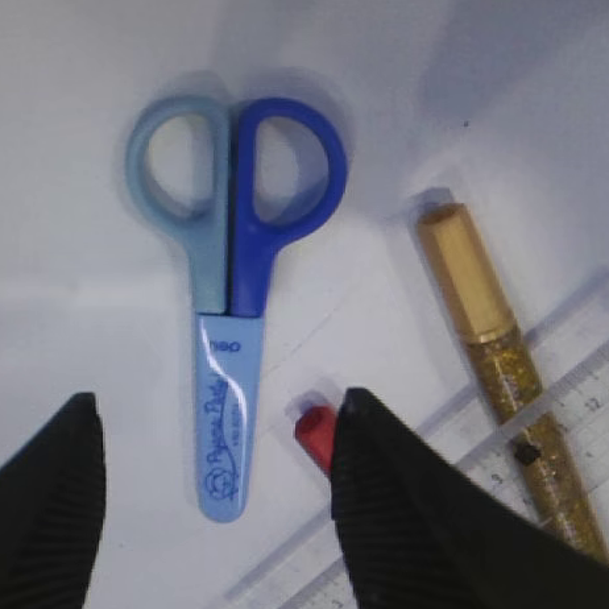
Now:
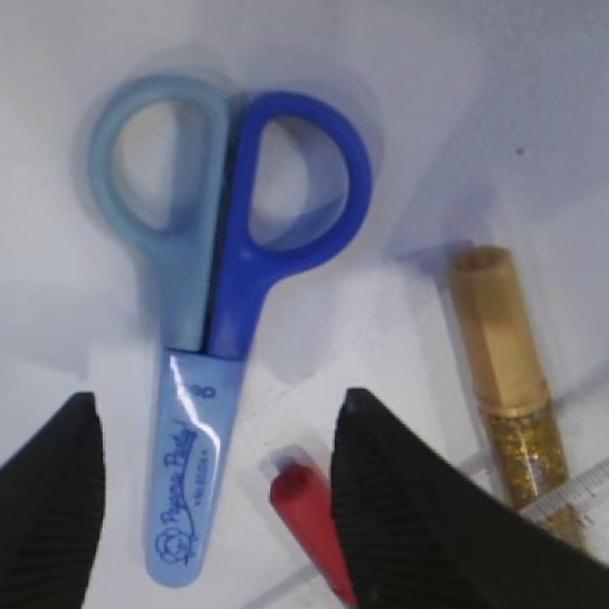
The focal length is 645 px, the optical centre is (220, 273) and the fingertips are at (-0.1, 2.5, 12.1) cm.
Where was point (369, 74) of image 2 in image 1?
[337, 77]
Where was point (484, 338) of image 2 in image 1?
[452, 278]
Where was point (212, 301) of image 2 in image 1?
[231, 270]
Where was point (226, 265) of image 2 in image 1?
[238, 240]
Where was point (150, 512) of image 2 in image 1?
[198, 454]
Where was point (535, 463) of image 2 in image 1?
[510, 381]
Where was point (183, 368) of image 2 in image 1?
[213, 328]
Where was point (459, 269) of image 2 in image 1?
[426, 225]
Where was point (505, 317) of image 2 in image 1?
[467, 259]
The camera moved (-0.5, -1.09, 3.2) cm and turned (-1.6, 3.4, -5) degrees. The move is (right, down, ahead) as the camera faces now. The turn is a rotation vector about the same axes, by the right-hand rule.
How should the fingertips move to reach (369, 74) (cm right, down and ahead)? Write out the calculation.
In image 1: (337, 77)
Lens distortion: small
With the camera's turn undone = (337, 77) rotated by (1.6, -3.4, 5) degrees = (316, 69)
Disparity in x = 316 - 369 = -53 px
Pixels from centre = 316 - 220 = 96 px
Depth = (focal length × move right - pixels from centre × move ahead) / disparity = (645 × (-0.5) - 96 × 3.2) / (-53) = (-322.5 - 307.2) / (-53) = -629.7 / (-53) = 11.9 cm
Right of the camera = (x - centre x) × depth / focal length = (369 - 220) × 11.9 / 645 = 2.7 cm
Down from the camera = (y - centre y) × depth / focal length = (74 - 273) × 11.9 / 645 = -3.7 cm
From the fingertips = (right, down, depth) - fingertips = (2.7, -3.7, 11.9) - (-0.1, 2.5, 12.1) = (2.8, -6.2, -0.2) cm
Between the fingers? no
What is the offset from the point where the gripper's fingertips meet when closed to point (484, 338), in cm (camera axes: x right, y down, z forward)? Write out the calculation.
In image 1: (452, 278)
Lens distortion: small
With the camera's turn undone = (452, 278) rotated by (1.6, -3.4, 5) degrees = (409, 278)
Disparity in x = 409 - 484 = -75 px
Pixels from centre = 409 - 220 = 189 px
Depth = (focal length × move right - pixels from centre × move ahead) / disparity = (645 × (-0.5) - 189 × 3.2) / (-75) = (-322.5 - 604.8) / (-75) = -927.3 / (-75) = 12.4 cm
Right of the camera = (x - centre x) × depth / focal length = (484 - 220) × 12.4 / 645 = 5.1 cm
Down from the camera = (y - centre y) × depth / focal length = (338 - 273) × 12.4 / 645 = 1.2 cm
From the fingertips = (right, down, depth) - fingertips = (5.1, 1.2, 12.4) - (-0.1, 2.5, 12.1) = (5.2, -1.3, 0.3) cm
Between the fingers? no
